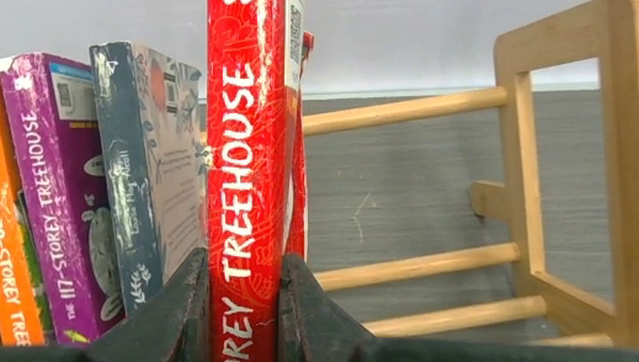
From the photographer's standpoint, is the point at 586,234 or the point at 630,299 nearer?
the point at 630,299

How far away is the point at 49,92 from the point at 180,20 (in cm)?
31.8

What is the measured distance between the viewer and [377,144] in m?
0.548

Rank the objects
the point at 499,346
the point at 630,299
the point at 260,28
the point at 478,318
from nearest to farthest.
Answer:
the point at 499,346, the point at 260,28, the point at 630,299, the point at 478,318

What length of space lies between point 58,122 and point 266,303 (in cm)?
18.1

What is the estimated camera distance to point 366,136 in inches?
21.88

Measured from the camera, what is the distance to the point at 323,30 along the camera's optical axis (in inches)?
21.97

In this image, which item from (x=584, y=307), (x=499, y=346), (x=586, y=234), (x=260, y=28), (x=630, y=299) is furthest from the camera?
(x=586, y=234)

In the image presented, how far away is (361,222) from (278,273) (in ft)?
1.214

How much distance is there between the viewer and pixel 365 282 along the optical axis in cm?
40.5

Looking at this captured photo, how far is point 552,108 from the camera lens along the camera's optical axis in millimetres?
583

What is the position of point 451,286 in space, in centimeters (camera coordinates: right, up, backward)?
(10.5, -8.6, -44.4)

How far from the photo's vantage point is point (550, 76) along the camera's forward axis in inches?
23.87

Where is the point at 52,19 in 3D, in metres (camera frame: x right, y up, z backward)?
(-0.275, 0.168, -0.522)

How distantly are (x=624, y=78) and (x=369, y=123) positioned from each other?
0.158 m

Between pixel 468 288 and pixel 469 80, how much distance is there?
0.876 feet

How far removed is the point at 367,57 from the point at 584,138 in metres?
0.227

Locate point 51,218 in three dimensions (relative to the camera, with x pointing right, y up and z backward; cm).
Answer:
(-13.1, -1.8, -24.4)

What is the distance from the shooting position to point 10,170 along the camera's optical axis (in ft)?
0.790

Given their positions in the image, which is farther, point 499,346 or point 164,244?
point 164,244

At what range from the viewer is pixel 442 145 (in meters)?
0.547

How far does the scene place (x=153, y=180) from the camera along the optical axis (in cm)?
25.4

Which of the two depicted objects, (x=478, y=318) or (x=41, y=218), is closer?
(x=41, y=218)
